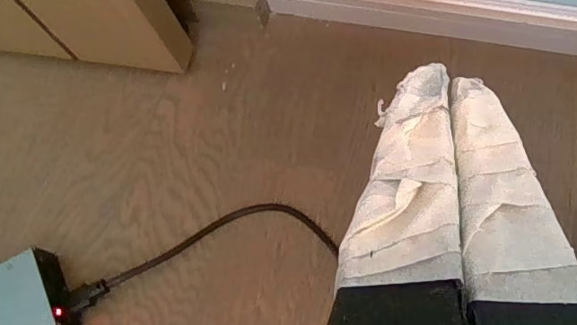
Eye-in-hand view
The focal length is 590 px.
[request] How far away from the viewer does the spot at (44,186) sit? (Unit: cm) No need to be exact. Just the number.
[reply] 84
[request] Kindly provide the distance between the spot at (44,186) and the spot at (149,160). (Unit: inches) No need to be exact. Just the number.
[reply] 6
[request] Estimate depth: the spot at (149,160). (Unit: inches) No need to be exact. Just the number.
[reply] 32
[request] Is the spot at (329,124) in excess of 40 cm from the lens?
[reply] yes
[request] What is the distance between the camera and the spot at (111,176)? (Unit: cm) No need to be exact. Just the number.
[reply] 83
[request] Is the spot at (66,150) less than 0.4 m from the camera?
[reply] no
